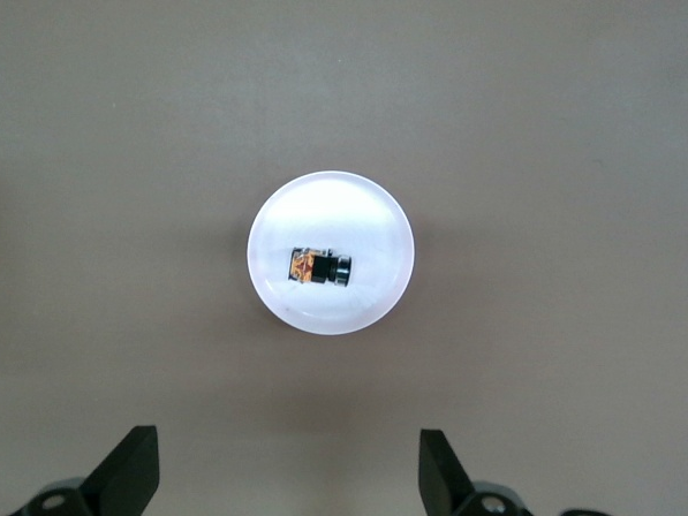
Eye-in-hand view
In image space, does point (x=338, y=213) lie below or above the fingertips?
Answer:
above
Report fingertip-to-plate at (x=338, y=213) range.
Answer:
36 centimetres
